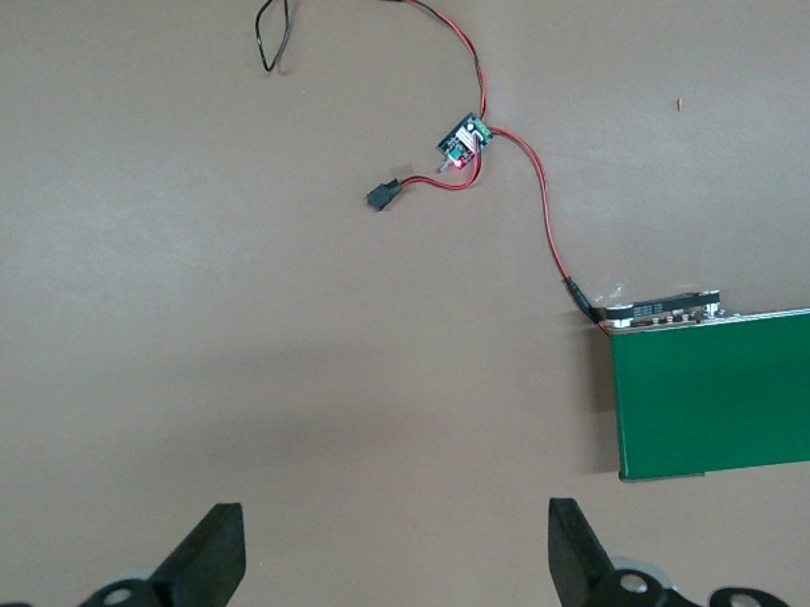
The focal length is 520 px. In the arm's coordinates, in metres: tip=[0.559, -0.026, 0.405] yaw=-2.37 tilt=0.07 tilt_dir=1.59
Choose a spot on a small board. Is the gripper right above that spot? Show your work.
Small board: pixel (465, 141)
Where the gripper would land: (441, 320)
Gap right in the picture: about 0.028 m
Gap up in the picture: about 0.189 m
Picture right, in the arm's axes = (cos(yaw), sin(yaw)) = (cos(-2.37), sin(-2.37)) = (-0.717, -0.697)
Picture up, in the arm's axes = (-sin(yaw), cos(yaw)) = (0.697, -0.717)
Move = gap right * picture right + gap up * picture up = 0.028 * (-0.717, -0.697) + 0.189 * (0.697, -0.717) = (0.112, -0.155) m
New position = tip + move = (0.559, -0.026) + (0.112, -0.155) = (0.671, -0.181) m
Length of the move = sqrt(0.112^2 + (-0.155)^2) = 0.191 m
Lined up (within 0.02 m)? 0.191 >= 0.02, so no
